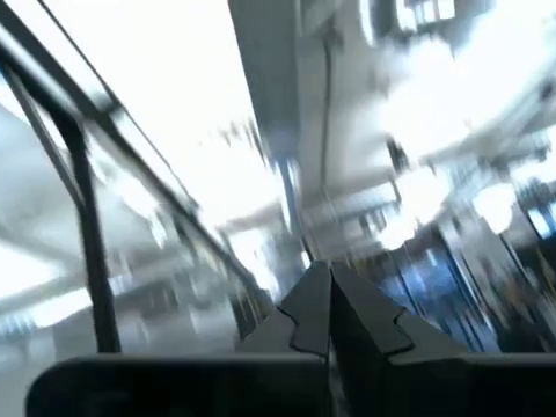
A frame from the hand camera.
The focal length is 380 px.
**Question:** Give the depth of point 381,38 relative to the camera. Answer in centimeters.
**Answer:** around 215.7 centimeters

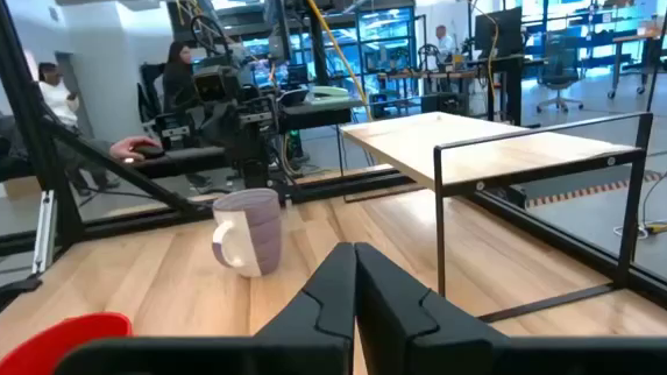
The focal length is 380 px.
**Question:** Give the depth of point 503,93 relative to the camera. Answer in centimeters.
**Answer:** around 374.3 centimeters

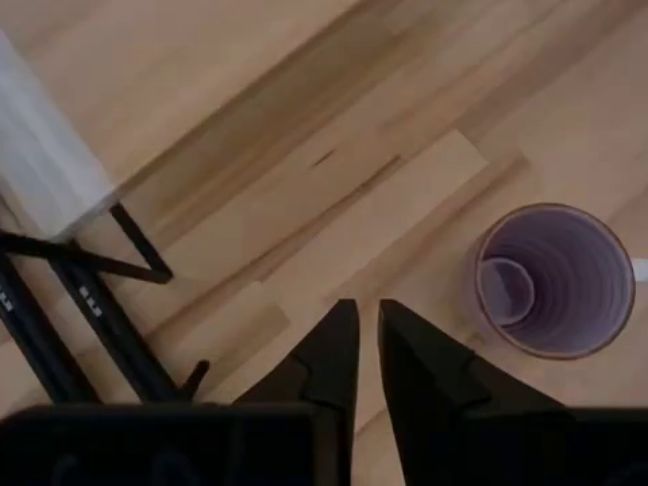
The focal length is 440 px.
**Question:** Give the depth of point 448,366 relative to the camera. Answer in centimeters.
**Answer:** around 6.9 centimeters

